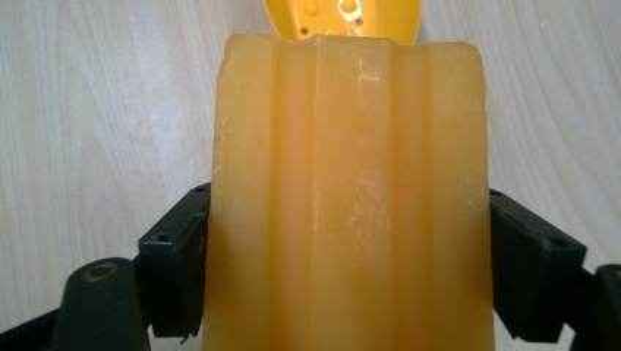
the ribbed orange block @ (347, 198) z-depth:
7.4 cm
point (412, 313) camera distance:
7.3 cm
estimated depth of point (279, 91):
7.9 cm
